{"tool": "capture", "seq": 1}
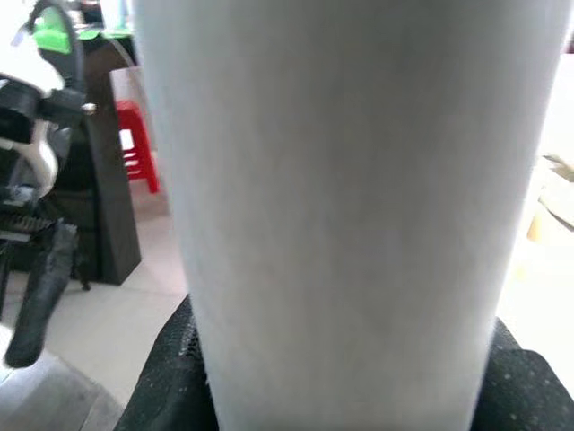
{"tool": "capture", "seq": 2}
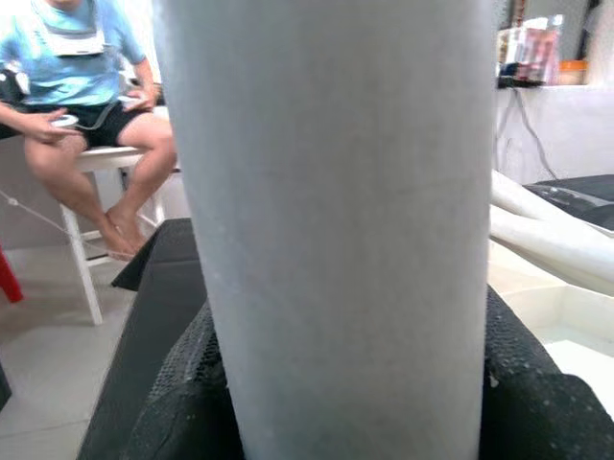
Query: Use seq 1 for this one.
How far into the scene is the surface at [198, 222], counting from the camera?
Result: 58 millimetres
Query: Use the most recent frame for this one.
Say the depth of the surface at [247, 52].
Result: 48 millimetres
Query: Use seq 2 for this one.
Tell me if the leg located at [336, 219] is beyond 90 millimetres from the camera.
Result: No
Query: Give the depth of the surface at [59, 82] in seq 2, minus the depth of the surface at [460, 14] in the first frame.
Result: 1159 millimetres
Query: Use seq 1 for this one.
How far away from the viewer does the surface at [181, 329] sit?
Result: 70 millimetres
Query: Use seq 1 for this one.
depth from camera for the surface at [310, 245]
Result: 52 millimetres
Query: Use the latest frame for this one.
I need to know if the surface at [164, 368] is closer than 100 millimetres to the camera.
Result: Yes
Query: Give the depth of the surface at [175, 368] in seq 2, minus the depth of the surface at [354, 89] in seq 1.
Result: 21 millimetres
